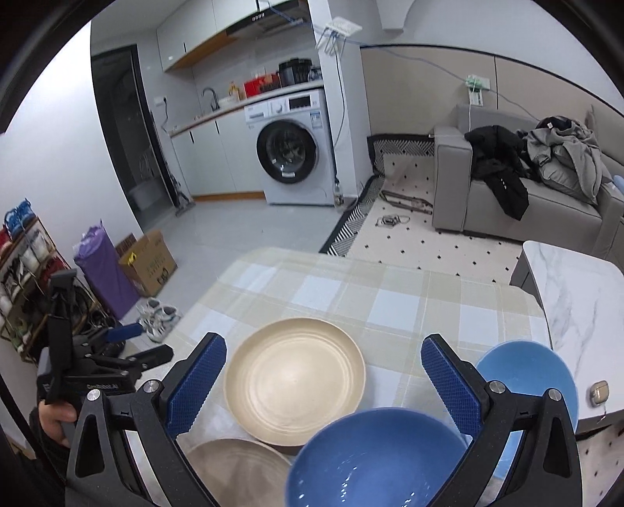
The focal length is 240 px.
Question: what depth is the spot at [399, 405] at
No need to be exact. Answer in a sentence.
Answer: The depth is 0.3 metres.

Question: How far is the spot at [293, 218] from where the picture was taken? No need to be exact. Tell me briefly.
Answer: 1.8 metres or so.

Question: Report the depth value at the spot at [386, 357]. No need to be exact. Tell me briefly.
Answer: Depth: 0.4 metres.

Question: Distance of the spot at [469, 251] from camera < 0.5 metres? (yes/no)
Answer: No.

Question: Depth comparison between the spot at [383, 213] and the spot at [484, 236]: which is farther? Answer in a sentence.
Answer: The spot at [383, 213] sits farther back.

Question: Find the depth of the spot at [396, 119]. No need to be exact. Answer in a sentence.
Answer: I'd estimate 1.7 metres.

Question: What's the straight distance from the spot at [484, 236] over to the spot at [469, 251]? No need to be exact. Tell me briefly.
Answer: Somewhere around 0.2 metres.

